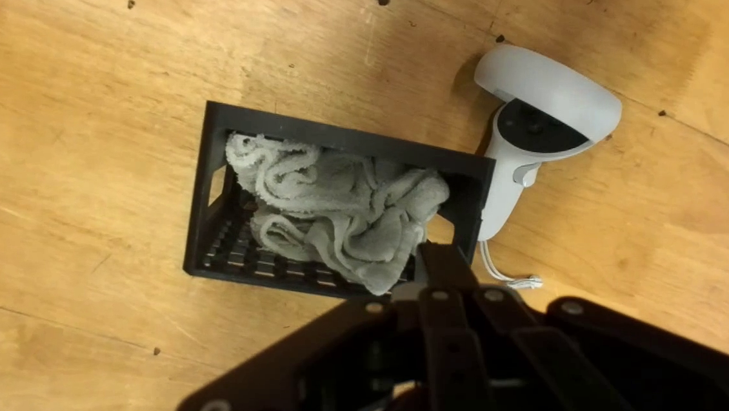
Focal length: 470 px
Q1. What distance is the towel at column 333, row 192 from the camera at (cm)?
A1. I'd say 26.5 cm.

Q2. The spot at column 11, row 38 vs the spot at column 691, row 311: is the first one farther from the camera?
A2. no

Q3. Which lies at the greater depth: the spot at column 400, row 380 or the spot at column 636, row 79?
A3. It's the spot at column 636, row 79.

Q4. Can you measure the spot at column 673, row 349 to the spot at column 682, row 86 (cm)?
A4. Somewhere around 34.9 cm.

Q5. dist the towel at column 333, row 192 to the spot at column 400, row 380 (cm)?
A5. Roughly 15.2 cm.

